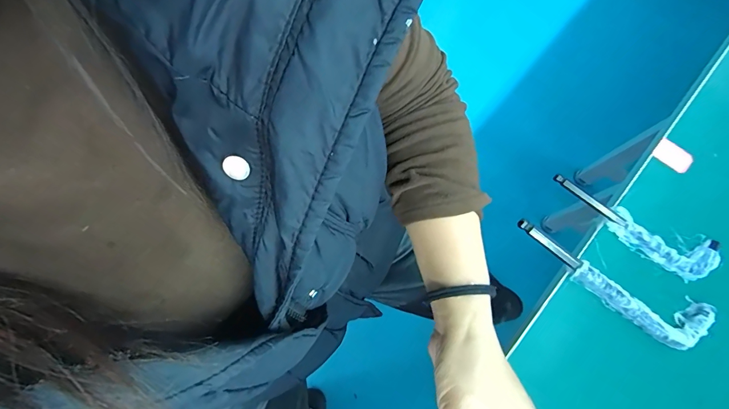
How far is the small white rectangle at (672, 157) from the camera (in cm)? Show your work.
Opposite edges: (656, 145), (689, 168)
True size ≈ 4.1 cm
Apparent size = sqrt((689 - 656)^2 + (168 - 145)^2) = 40 px
Focal length ≈ 370 px
Depth = focal length * true size / apparent size = 370 * 4.1 / 40 = 37.9 cm
